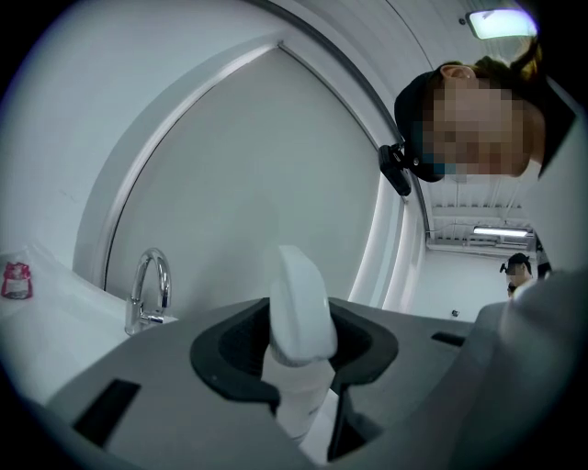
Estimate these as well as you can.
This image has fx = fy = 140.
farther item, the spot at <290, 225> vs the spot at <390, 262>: spot at <390, 262>
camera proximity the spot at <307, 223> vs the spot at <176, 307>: spot at <176, 307>
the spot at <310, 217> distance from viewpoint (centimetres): 81.2
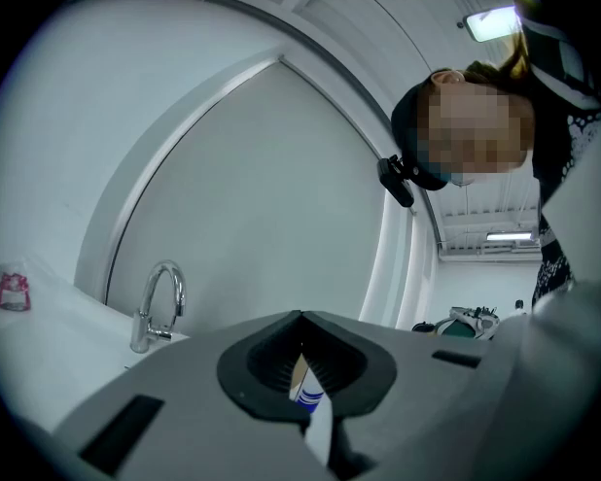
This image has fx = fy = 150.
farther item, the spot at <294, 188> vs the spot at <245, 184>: spot at <294, 188>
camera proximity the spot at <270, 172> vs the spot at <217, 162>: spot at <217, 162>
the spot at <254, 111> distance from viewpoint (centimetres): 63.2
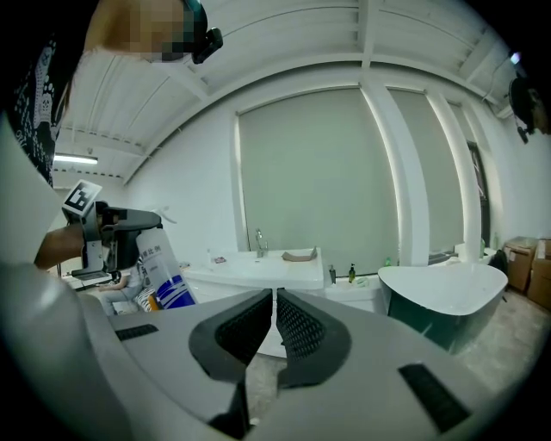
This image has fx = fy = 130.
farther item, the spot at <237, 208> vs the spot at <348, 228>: spot at <237, 208>
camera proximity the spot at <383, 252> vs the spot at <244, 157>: spot at <383, 252>
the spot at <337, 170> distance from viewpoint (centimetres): 114.3
